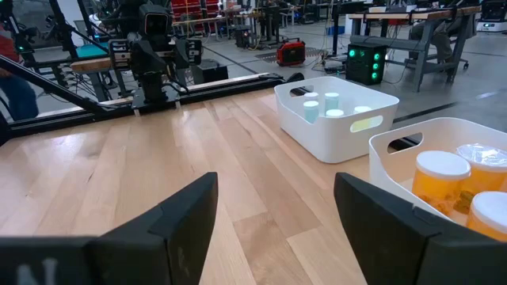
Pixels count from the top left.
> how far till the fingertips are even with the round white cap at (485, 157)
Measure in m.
0.144
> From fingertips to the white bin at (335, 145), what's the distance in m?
0.291
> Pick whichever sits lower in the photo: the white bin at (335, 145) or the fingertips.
the fingertips
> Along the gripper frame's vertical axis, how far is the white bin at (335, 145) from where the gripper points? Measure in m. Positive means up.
-0.080
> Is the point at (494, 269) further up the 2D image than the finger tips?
no
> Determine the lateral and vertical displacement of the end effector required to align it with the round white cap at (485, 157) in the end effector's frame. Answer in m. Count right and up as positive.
[+0.228, -0.049]
